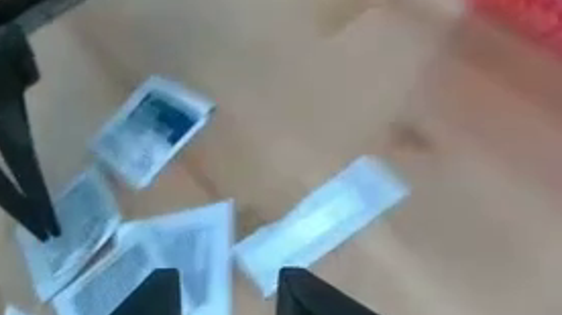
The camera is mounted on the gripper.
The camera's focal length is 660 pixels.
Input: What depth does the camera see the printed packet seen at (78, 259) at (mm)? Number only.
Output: 267
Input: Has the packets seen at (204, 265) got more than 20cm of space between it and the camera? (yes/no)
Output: yes
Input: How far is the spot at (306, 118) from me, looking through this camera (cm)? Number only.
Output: 27.2
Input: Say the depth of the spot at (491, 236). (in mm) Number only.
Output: 217
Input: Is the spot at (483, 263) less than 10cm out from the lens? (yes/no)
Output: no
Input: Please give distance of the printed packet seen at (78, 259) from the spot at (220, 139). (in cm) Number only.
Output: 7.8
